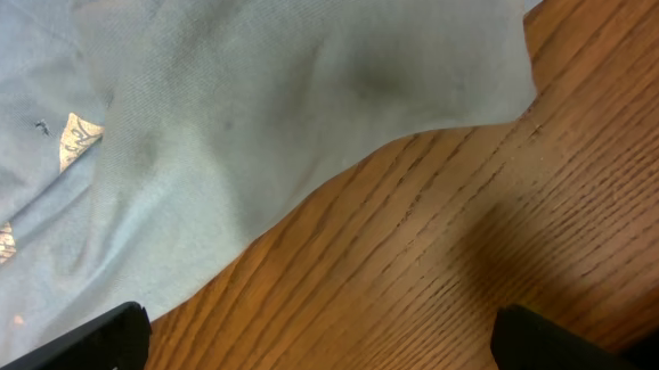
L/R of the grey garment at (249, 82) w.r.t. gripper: left
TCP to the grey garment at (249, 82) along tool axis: 85 millimeters
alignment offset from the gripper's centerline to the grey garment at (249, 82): left: 30 millimeters / up: 47 millimeters
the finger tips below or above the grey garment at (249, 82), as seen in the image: below
